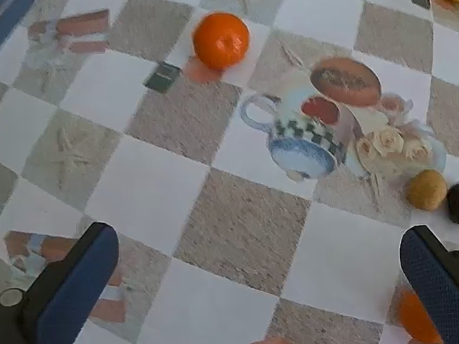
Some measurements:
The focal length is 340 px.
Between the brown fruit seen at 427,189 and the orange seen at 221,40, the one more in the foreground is the brown fruit.
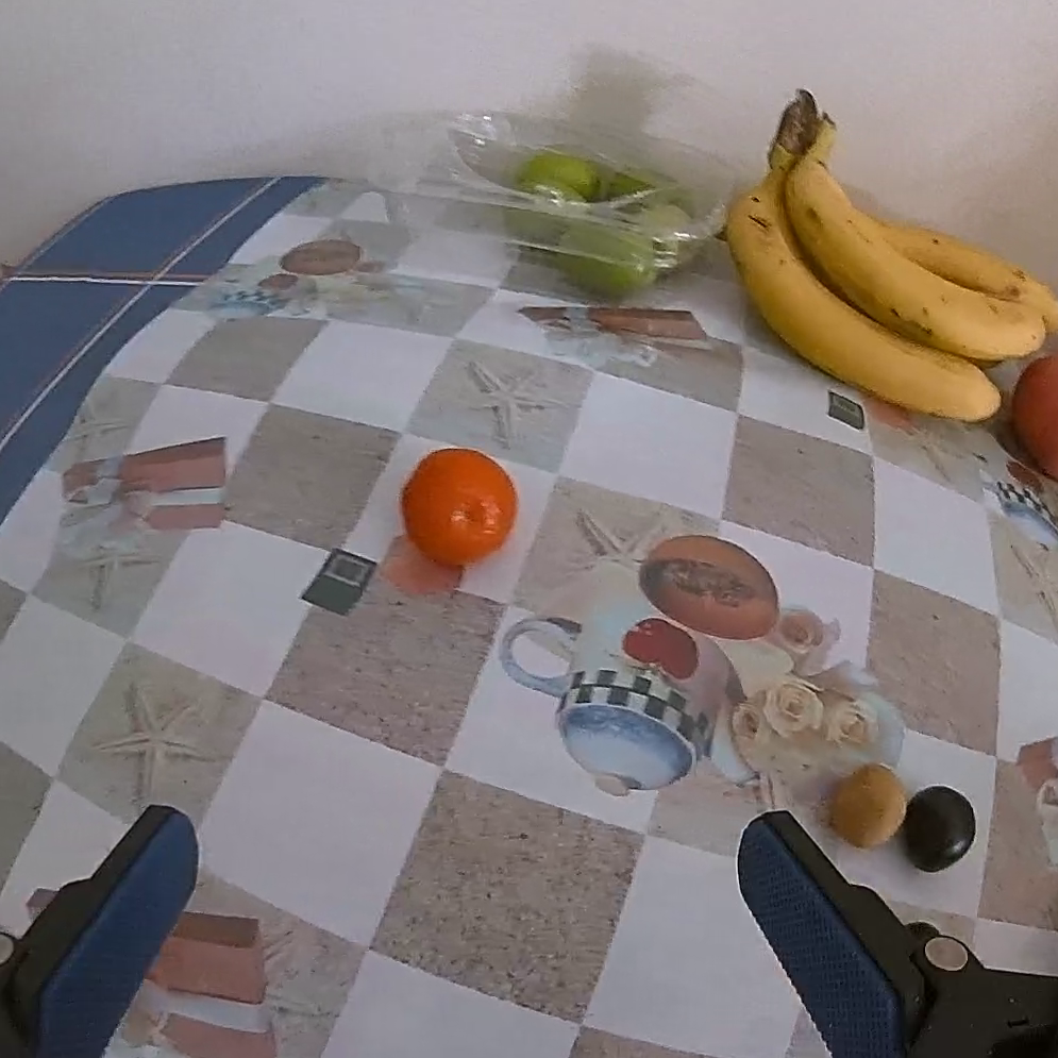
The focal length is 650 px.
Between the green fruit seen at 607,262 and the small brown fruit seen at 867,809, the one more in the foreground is the small brown fruit.
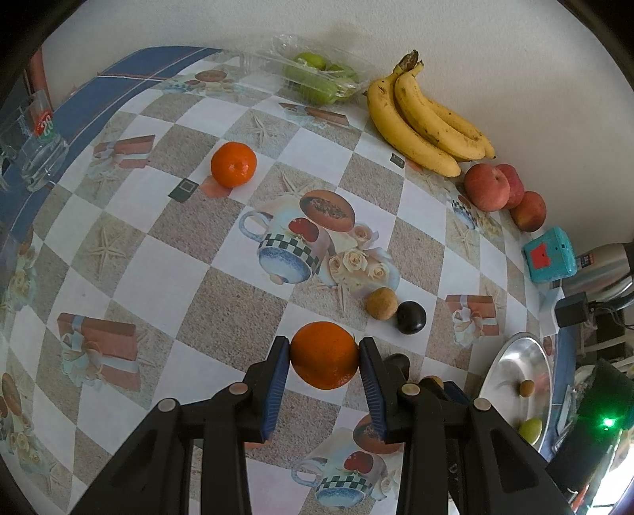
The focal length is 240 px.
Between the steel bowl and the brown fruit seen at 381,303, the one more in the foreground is the brown fruit.
